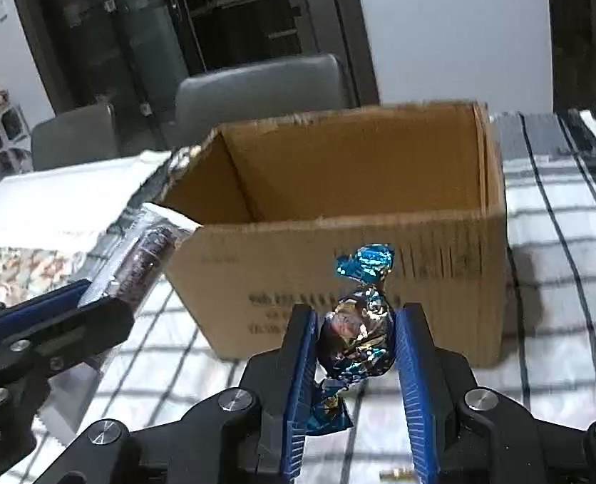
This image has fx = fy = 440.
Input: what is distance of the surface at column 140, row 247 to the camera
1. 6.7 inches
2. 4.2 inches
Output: 1
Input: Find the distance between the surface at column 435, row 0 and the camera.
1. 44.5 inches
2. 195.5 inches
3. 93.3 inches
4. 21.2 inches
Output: 1
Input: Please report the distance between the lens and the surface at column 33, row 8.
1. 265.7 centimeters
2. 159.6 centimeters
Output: 2
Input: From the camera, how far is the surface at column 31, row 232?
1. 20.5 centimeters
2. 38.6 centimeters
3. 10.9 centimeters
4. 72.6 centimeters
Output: 4
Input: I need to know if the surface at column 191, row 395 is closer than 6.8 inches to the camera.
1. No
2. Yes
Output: 1
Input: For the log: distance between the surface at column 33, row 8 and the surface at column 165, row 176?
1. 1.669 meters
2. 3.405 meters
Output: 1
